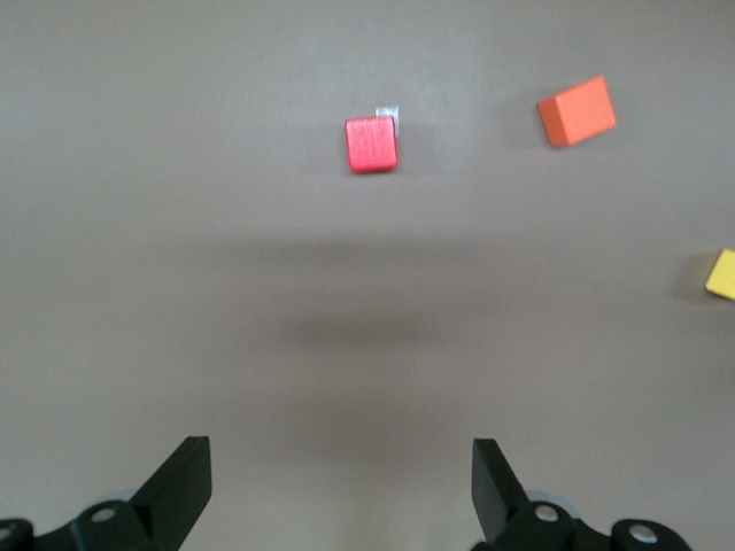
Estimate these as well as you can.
Range to the point at (216, 505)? Answer in a sentence.
In this image, the depth of the point at (216, 505) is roughly 24.0 in.
Range to the point at (580, 420)? Answer in a sentence.
In this image, the depth of the point at (580, 420) is roughly 22.8 in.
Range to the point at (457, 434)? Answer in a sentence.
In this image, the depth of the point at (457, 434) is roughly 22.9 in.
Range to the point at (4, 184)? Answer in a sentence.
In this image, the depth of the point at (4, 184) is roughly 19.5 in.
